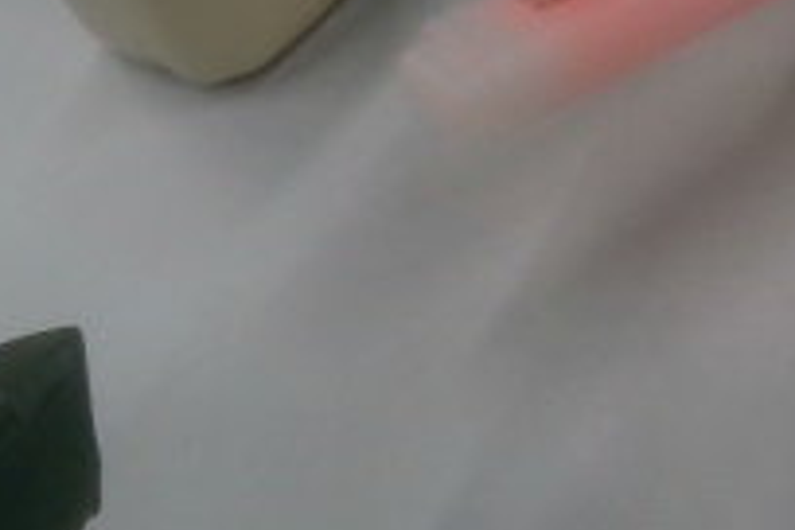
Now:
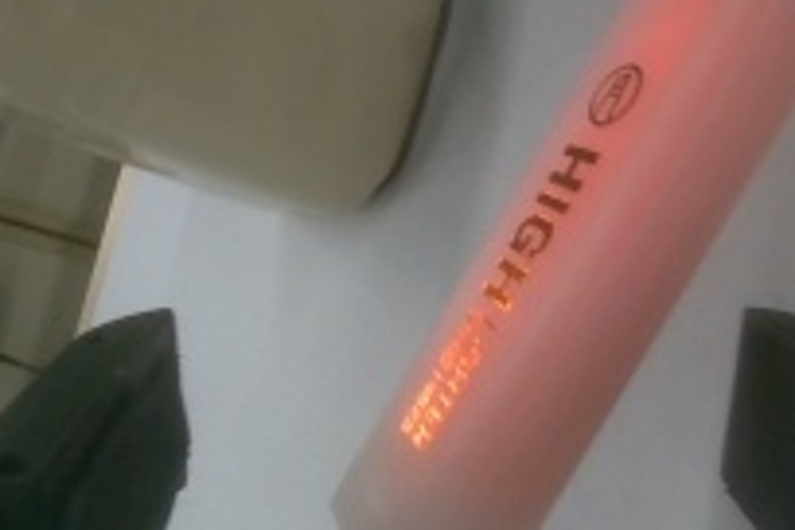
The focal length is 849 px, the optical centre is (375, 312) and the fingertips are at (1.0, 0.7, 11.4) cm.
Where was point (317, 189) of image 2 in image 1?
[197, 39]
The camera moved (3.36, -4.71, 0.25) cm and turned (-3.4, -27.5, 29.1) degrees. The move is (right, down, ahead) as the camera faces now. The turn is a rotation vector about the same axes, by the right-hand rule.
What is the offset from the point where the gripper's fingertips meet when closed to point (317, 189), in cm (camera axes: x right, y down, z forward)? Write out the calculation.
Match in image 1: (197, 39)
Lens distortion: small
Without the rotation = (197, 39) rotated by (3.4, 27.5, -29.1) degrees = (470, 9)
Shift in y = 9 - 189 = -180 px
Pixels from centre = 9 - 312 = -303 px
Depth = (focal length × move down - pixels from centre × move ahead) / shift = (849 × (-4.71) - (-303) × 0.25) / (-180) = (-3998.79 - (-75.75)) / (-180) = -3923.04 / (-180) = 21.8 cm
Right of the camera = (x - centre x) × depth / focal length = (317 - 375) × 21.8 / 849 = -1.5 cm
Down from the camera = (y - centre y) × depth / focal length = (189 - 312) × 21.8 / 849 = -3.2 cm
Offset = (right, down, depth) - fingertips = (-1.5, -3.2, 21.8) - (1.0, 0.7, 11.4) = (-2.5, -3.9, 10.4) cm
Between the fingers? no
